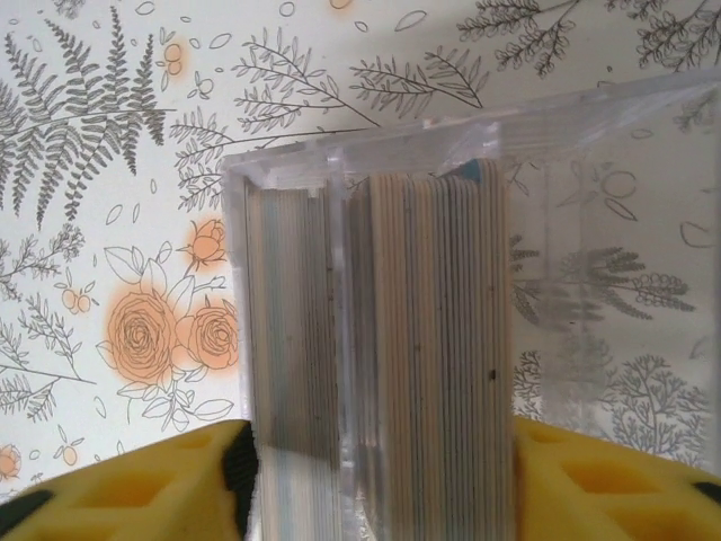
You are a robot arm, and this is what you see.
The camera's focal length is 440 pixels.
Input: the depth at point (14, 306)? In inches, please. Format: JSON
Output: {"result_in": 8.9}
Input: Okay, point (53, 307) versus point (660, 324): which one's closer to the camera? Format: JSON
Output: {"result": "point (660, 324)"}
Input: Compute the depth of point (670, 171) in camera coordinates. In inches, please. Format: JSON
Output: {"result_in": 5.0}
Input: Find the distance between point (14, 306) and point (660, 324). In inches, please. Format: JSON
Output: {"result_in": 11.3}
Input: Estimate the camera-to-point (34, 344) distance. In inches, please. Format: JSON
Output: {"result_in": 8.7}
